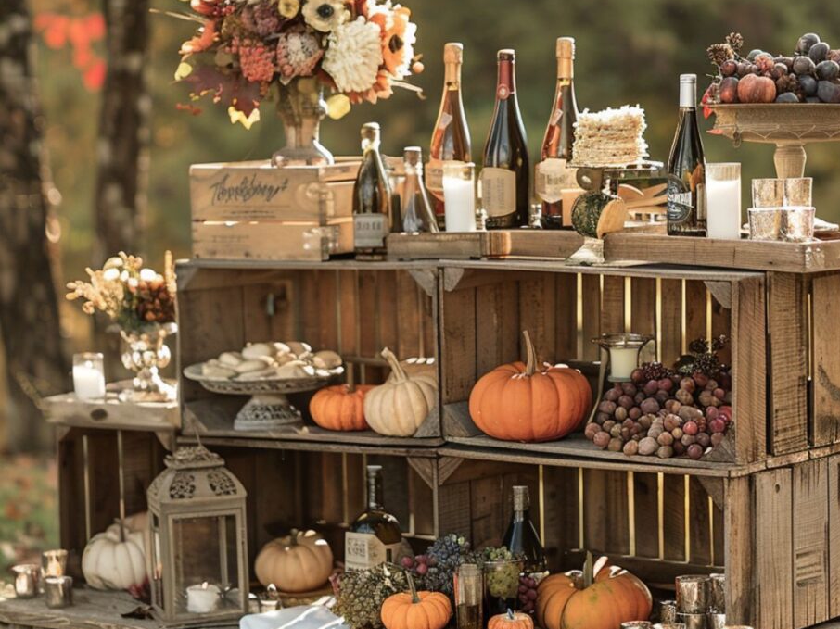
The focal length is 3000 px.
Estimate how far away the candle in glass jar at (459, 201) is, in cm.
799.7
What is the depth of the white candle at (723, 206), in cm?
724.0
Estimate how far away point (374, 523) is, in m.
8.258
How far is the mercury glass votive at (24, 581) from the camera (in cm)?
864.3
